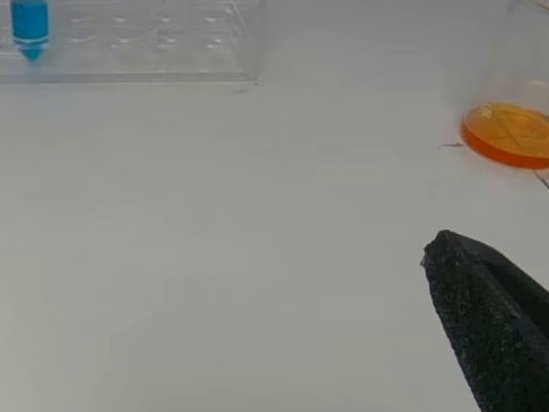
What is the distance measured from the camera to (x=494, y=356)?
0.11 m

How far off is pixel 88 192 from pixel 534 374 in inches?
15.87

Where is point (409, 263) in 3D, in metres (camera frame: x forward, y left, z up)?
(0.470, -0.082, -0.038)

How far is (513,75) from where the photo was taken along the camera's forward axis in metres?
0.59

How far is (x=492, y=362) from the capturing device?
0.356 ft

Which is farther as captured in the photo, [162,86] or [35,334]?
[162,86]

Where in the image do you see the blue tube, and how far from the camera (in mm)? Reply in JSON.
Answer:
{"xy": [29, 13], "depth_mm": 516}

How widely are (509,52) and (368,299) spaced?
0.828 feet

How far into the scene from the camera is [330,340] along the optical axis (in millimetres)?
405

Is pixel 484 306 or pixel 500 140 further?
pixel 500 140

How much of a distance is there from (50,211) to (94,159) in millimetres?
63

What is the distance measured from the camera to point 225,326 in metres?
0.40

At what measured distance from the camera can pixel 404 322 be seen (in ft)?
1.40

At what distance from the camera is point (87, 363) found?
358mm

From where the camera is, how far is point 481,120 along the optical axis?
0.57m

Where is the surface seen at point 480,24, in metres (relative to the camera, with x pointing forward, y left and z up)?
(0.713, -0.180, 0.164)

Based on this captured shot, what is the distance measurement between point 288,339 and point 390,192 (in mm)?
163
